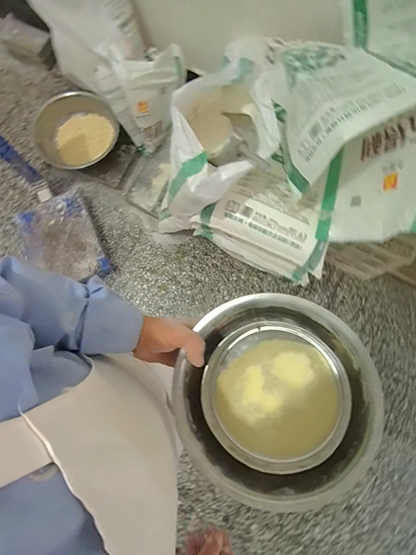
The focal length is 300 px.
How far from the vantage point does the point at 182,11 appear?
1.159 meters

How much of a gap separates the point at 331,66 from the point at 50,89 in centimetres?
139.5

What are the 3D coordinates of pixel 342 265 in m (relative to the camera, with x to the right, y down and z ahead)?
(0.611, -0.056, 1.389)

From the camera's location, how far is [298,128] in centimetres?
85.2

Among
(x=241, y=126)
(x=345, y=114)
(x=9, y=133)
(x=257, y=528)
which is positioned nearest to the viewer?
(x=345, y=114)

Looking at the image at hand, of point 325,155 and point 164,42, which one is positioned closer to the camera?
point 325,155

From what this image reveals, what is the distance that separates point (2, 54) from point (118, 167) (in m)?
0.803

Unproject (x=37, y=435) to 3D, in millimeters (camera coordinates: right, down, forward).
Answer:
(-95, 88, 171)

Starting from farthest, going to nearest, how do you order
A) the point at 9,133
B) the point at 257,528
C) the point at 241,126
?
1. the point at 9,133
2. the point at 257,528
3. the point at 241,126

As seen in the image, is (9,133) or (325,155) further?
(9,133)

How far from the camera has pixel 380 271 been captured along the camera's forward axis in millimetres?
1274

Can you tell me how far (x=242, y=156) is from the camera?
857mm

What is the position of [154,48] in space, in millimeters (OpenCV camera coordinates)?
(-226, -970, 1293)

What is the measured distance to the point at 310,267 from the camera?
101.4 centimetres

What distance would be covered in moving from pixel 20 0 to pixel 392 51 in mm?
1696

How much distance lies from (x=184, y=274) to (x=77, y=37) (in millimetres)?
1100

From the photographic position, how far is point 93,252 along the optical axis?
129.4 cm

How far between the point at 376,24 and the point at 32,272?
1171 mm

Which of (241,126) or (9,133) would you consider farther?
(9,133)

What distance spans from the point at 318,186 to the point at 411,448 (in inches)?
45.18

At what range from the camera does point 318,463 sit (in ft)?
1.119

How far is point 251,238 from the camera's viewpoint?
1035 millimetres

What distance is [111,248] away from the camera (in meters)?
1.391
